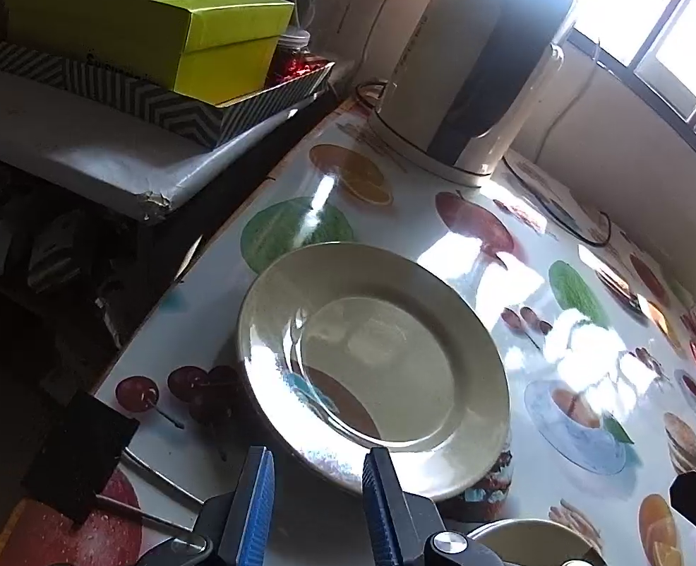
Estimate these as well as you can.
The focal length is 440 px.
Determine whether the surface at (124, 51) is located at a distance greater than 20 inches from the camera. No
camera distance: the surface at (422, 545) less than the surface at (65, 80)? Yes
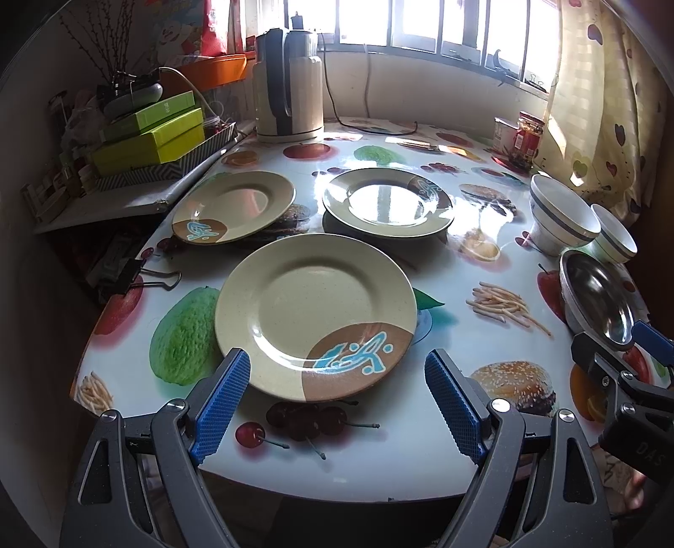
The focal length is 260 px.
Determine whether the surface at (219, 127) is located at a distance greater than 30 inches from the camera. No
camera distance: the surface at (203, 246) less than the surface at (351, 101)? Yes
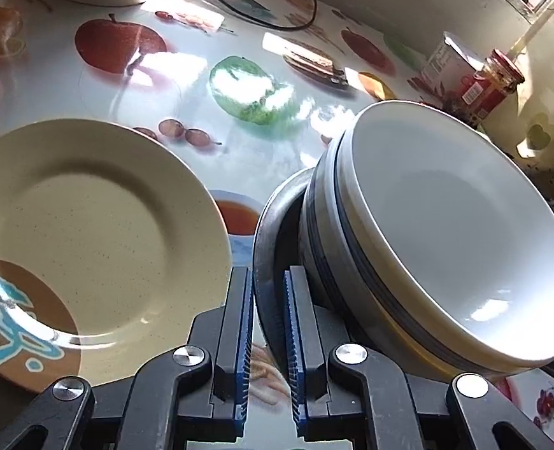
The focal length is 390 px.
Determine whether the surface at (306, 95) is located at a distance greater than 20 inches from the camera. No
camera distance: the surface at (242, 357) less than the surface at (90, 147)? Yes
